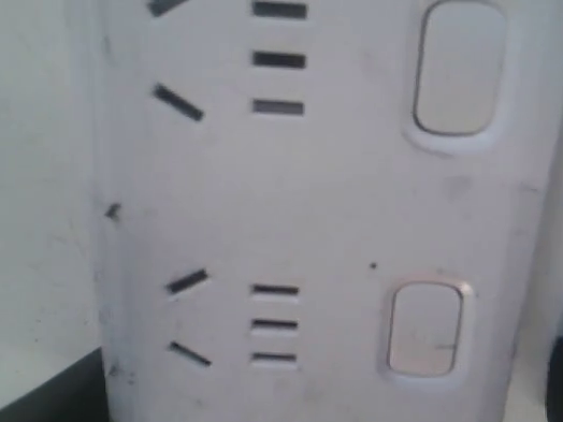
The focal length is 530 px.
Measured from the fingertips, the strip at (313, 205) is 56 mm away.
